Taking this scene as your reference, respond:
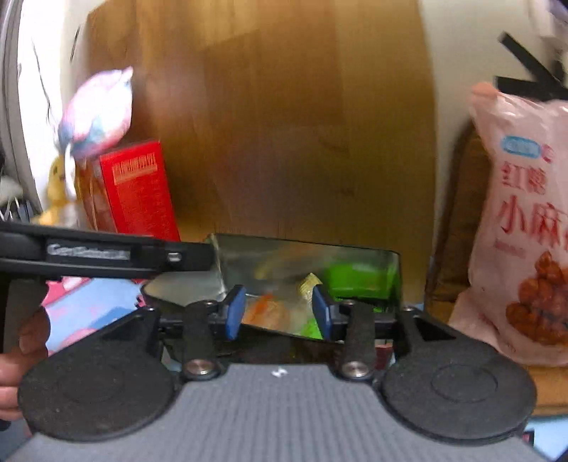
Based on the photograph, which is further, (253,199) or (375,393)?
(253,199)

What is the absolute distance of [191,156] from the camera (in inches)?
14.66

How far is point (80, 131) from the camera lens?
0.289 metres

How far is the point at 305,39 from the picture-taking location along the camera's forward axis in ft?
0.732

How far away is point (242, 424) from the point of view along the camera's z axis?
0.040 metres

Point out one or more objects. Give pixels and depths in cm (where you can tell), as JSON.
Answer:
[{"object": "green packet", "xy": [359, 279], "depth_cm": 25.0}, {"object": "big pink snack bag", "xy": [522, 227]}]

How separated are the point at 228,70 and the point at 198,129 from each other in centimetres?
9.7

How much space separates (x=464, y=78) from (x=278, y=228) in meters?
0.293

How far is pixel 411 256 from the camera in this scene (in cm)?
28.3

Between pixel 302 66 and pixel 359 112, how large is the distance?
7.6 cm

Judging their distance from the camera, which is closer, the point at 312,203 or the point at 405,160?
the point at 405,160

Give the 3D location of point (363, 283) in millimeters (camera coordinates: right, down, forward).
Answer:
(85, 55, 249)

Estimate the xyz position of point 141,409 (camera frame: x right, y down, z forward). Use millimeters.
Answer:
(-28, 37, 40)

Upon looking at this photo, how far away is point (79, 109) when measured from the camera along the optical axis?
0.283 metres

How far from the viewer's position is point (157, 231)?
0.363 m

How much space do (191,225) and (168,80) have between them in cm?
24.1

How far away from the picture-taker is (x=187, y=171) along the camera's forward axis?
0.389 metres

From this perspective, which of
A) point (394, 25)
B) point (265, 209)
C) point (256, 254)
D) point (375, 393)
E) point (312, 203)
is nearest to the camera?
point (375, 393)
